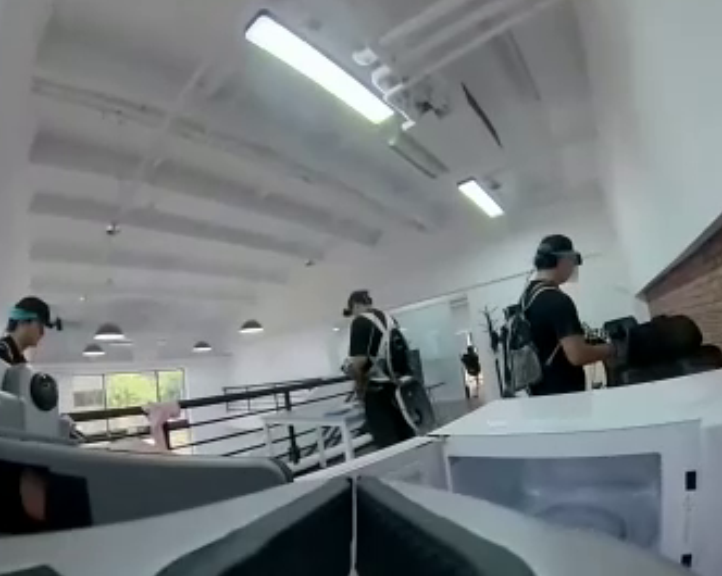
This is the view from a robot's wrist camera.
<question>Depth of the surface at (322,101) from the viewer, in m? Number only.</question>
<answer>2.748</answer>
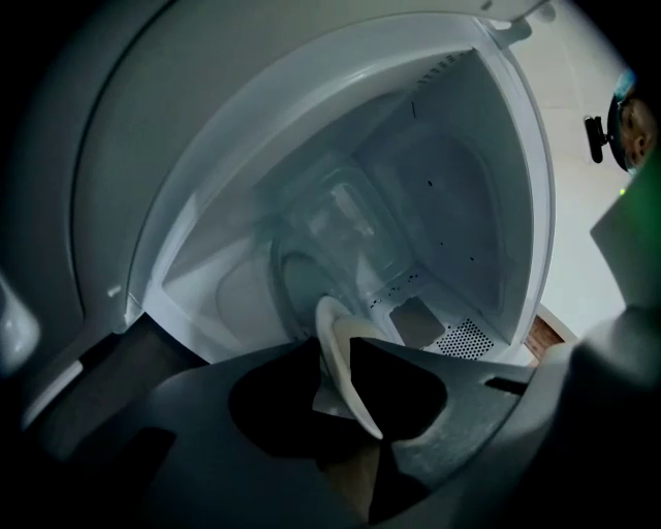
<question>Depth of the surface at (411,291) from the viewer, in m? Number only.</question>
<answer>0.308</answer>
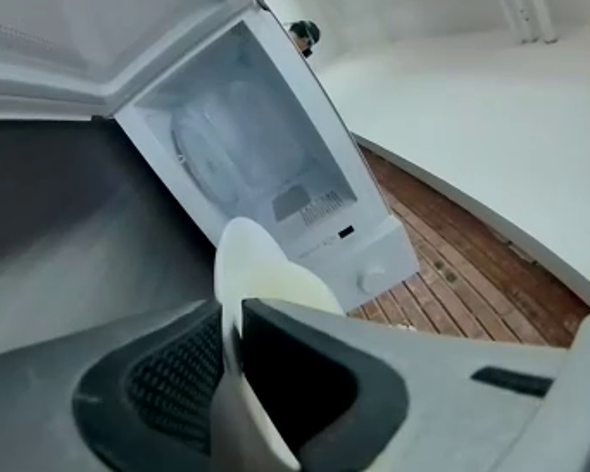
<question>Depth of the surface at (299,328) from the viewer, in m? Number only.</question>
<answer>0.092</answer>
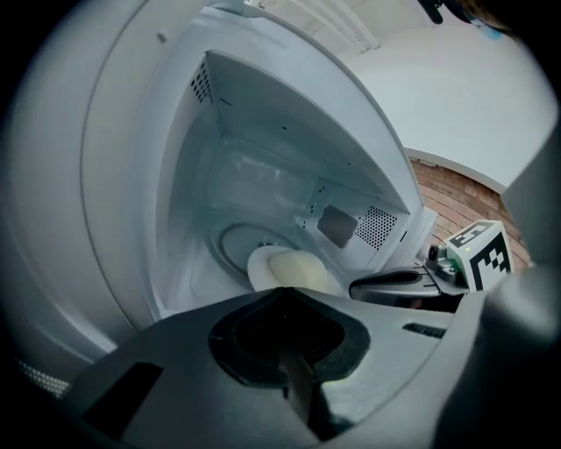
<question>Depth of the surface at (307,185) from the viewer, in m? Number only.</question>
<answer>0.374</answer>
